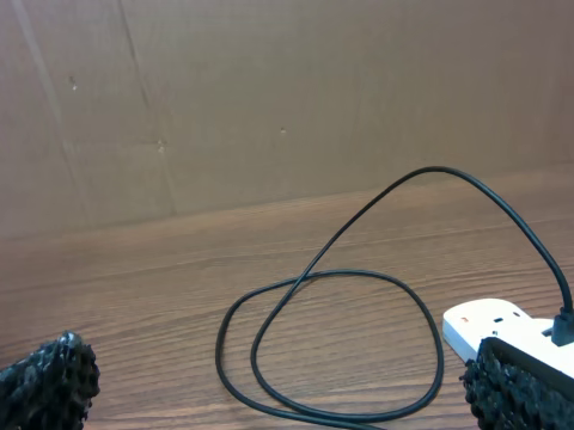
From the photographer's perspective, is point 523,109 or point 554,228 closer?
point 554,228

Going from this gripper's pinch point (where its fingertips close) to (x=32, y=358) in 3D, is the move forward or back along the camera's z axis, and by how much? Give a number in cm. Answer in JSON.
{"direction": "back", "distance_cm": 1.8}

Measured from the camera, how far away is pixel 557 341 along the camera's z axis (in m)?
0.236

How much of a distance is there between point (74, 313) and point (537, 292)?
19.00 inches

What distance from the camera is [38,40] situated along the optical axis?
21.17 inches

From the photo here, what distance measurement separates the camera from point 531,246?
0.428 m

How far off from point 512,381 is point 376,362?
0.833ft

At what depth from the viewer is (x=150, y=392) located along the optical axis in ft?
1.056

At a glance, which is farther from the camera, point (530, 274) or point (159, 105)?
point (159, 105)

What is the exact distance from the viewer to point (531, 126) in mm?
596

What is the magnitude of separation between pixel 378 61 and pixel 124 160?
41.3 cm

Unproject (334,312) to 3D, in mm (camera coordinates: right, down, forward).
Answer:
(46, 95, 377)

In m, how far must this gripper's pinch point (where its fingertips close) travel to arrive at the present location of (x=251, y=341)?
0.277

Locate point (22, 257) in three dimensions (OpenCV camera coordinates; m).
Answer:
(-0.398, 0.064, 0.581)

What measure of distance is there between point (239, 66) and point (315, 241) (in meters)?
0.275

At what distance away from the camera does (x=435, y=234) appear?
0.479 meters

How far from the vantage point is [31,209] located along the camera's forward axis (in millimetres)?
639

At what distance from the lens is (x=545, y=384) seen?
70 mm

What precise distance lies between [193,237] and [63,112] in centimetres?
27.2

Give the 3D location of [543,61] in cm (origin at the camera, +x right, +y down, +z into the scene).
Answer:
(37.4, -22.4, 55.7)

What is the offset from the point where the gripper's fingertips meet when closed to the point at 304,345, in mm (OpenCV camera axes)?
(15, 82, 249)

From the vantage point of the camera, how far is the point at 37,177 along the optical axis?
61.7 centimetres

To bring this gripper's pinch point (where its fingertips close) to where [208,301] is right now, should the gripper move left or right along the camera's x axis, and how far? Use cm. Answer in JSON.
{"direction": "left", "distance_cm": 8.5}

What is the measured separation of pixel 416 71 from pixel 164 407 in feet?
1.727

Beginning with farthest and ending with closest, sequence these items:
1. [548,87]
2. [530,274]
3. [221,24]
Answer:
[548,87] > [221,24] > [530,274]

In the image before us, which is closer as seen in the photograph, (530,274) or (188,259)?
(530,274)

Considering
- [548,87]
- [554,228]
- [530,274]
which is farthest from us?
[548,87]
